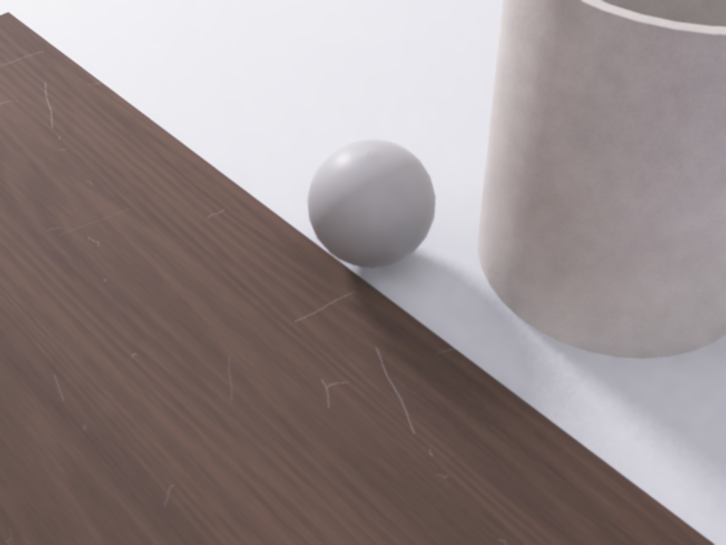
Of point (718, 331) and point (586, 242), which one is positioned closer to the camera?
point (586, 242)

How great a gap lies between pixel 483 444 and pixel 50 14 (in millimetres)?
284

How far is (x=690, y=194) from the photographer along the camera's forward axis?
21.8 cm

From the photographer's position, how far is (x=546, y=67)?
0.21 metres

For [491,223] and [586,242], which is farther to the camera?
[491,223]

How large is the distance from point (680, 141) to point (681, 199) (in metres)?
0.02

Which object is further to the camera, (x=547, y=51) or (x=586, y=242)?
(x=586, y=242)

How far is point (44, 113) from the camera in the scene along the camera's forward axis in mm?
347

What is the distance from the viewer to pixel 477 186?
317mm

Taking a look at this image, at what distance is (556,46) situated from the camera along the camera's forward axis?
0.21m

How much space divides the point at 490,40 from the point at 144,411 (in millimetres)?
221

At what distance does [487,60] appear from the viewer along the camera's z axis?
0.37 m

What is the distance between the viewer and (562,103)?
0.22 m

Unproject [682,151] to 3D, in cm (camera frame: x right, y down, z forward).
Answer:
(7.4, -2.8, 20.9)

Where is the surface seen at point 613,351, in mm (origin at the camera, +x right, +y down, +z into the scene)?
(73, 23, 263)

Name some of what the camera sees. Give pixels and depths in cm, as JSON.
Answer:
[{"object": "ball", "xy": [371, 203], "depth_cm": 26.0}]

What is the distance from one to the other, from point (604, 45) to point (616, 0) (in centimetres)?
8.6

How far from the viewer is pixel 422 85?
1.179ft
